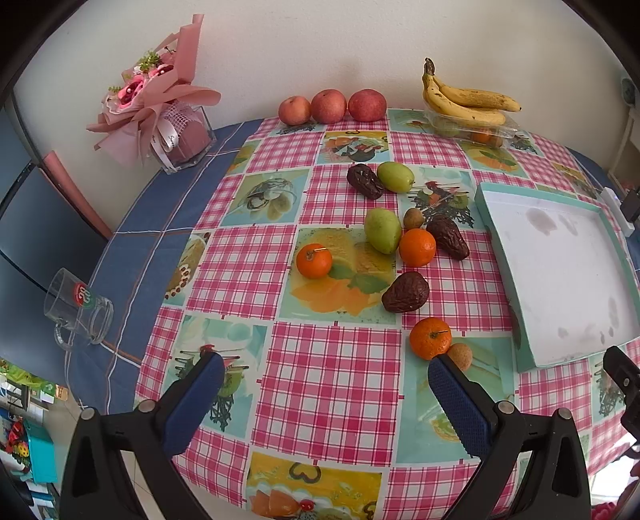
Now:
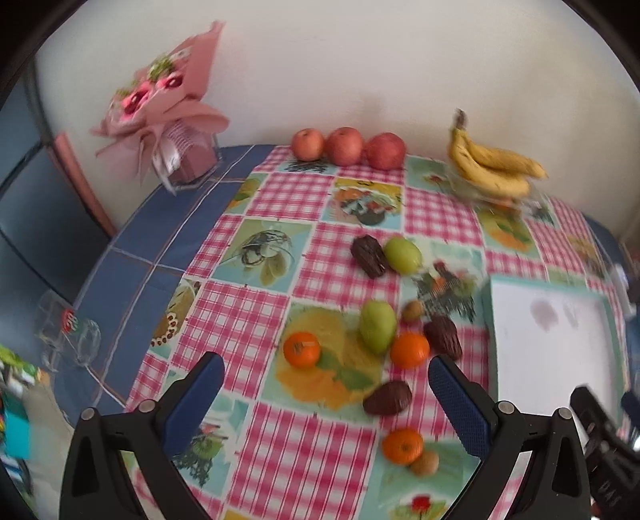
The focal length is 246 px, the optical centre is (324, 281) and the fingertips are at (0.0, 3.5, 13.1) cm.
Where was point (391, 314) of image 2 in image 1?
[393, 216]
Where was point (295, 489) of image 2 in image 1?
[325, 409]
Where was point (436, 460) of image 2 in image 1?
[469, 352]
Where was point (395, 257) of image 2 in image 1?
[389, 175]
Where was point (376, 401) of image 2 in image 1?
[395, 296]
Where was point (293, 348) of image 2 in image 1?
[306, 257]
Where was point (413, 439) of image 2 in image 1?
[439, 326]
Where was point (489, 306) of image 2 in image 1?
[486, 212]
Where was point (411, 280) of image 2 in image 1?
[407, 198]
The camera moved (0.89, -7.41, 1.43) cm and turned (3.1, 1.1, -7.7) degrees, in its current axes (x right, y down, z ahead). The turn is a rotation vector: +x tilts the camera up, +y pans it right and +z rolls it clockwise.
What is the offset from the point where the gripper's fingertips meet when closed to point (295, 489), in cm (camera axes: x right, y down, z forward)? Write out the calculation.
Match in image 1: (325, 409)
Lens distortion: too large to triangulate
Depth by eye ≈ 16.3 cm
Right of the camera ≈ -2.6 cm
Down from the camera ≈ 18.9 cm
Offset = (right, down, depth) - fingertips = (-2.6, 18.9, 16.3) - (0.0, 3.5, 13.1) = (-2.6, 15.4, 3.2) cm
Between the fingers? no
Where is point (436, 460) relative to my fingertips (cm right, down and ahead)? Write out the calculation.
Match in image 1: (469, 352)
Lens distortion: too large to triangulate
Depth by eye ≈ 15.7 cm
Right of the camera ≈ 9.9 cm
Down from the camera ≈ 15.8 cm
Offset = (right, down, depth) - fingertips = (9.9, 15.8, 15.7) - (0.0, 3.5, 13.1) = (9.9, 12.3, 2.6) cm
Between the fingers? no
